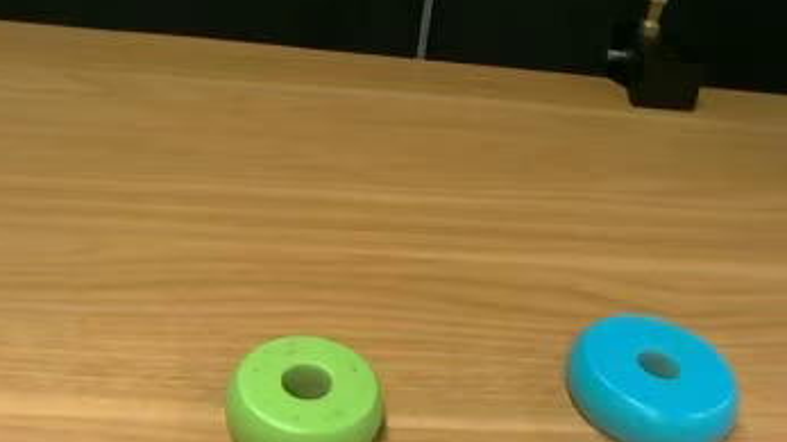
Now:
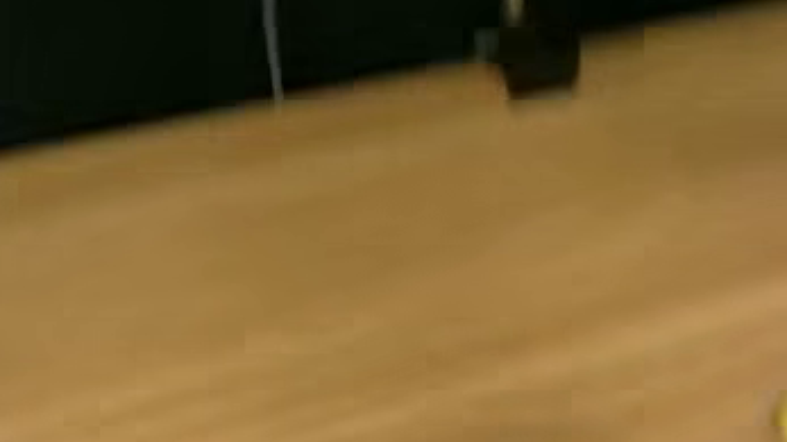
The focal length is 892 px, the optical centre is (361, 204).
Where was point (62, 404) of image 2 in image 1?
[182, 179]
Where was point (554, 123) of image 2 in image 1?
[670, 123]
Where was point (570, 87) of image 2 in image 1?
[688, 111]
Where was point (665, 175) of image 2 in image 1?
[770, 177]
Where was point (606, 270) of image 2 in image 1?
[700, 219]
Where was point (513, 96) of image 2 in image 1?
[634, 105]
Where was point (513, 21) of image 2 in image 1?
[648, 31]
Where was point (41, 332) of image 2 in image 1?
[177, 136]
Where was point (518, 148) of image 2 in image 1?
[632, 130]
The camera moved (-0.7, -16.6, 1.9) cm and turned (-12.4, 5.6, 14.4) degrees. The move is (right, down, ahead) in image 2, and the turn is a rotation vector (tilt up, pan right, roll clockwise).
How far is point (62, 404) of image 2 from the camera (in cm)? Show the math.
In image 1: (182, 179)
Lens distortion: small
With the camera's turn undone = (182, 179) rotated by (12.4, -5.6, -14.4) degrees = (59, 40)
Shift in y = 40 - 404 = -364 px
Pixels from centre = 40 - 204 = -164 px
Depth = (focal length * move down - pixels from centre * move ahead) / shift = (892 * (-16.6) - (-164) * 1.9) / (-364) = (-14807.2 - (-311.6)) / (-364) = -14495.6 / (-364) = 39.8 cm
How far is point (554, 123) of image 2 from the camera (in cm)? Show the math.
In image 1: (670, 123)
Lens distortion: small
With the camera's turn undone = (670, 123) rotated by (12.4, -5.6, -14.4) degrees = (535, -139)
Shift in y = -139 - 123 = -262 px
Pixels from centre = -139 - 204 = -343 px
Depth = (focal length * move down - pixels from centre * move ahead) / shift = (892 * (-16.6) - (-343) * 1.9) / (-262) = (-14807.2 - (-651.7)) / (-262) = -14155.5 / (-262) = 54.0 cm
